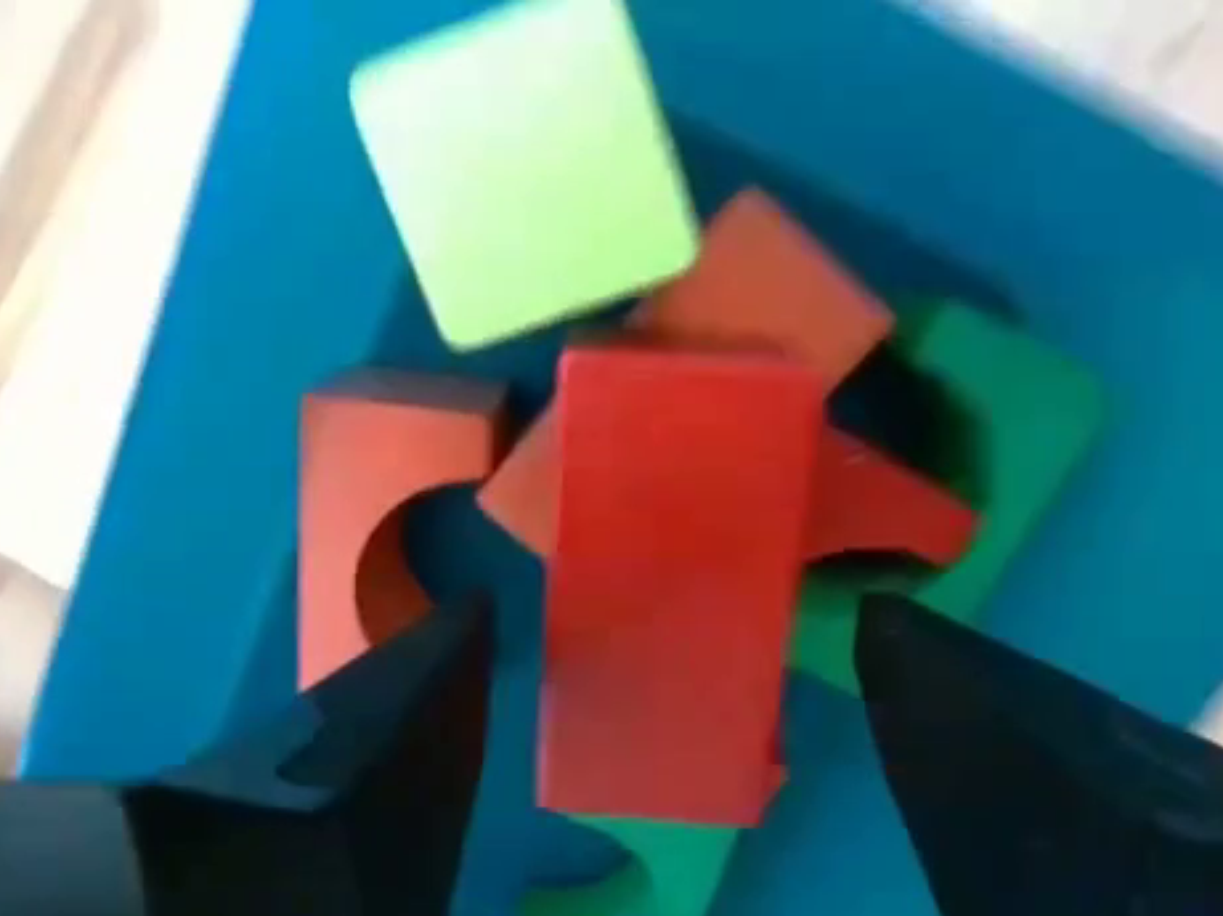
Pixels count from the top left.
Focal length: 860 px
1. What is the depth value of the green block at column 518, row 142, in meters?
About 0.085 meters from the camera.
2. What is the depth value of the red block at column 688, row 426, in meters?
About 0.100 meters from the camera.
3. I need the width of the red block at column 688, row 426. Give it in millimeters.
That'd be about 30 millimeters.
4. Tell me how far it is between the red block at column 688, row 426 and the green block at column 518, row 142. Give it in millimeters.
roughly 36 millimeters
